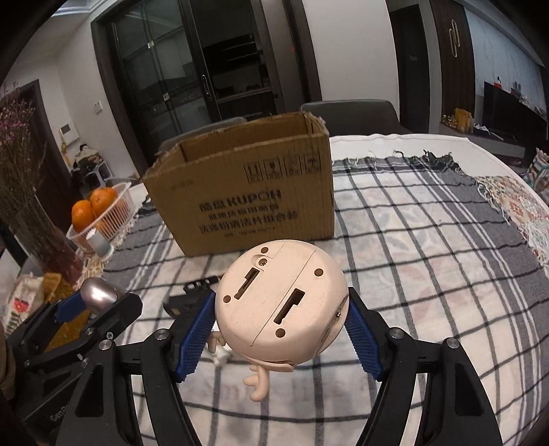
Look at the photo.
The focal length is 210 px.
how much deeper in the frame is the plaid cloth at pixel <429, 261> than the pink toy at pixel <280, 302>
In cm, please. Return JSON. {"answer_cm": 13.9}
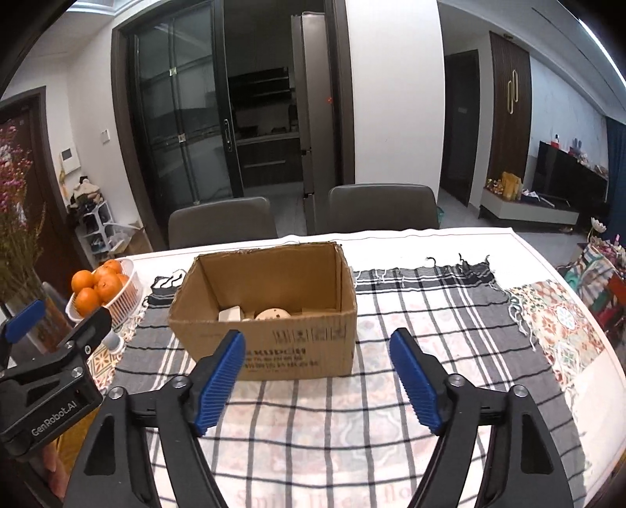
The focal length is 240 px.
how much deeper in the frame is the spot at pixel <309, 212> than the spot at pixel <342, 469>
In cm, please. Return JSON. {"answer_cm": 159.6}
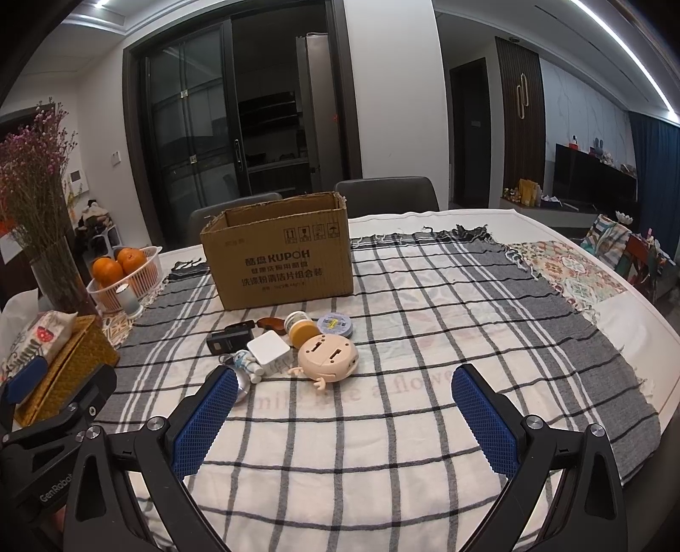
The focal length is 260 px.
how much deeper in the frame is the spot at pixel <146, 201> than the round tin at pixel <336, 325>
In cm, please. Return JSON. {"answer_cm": 105.2}
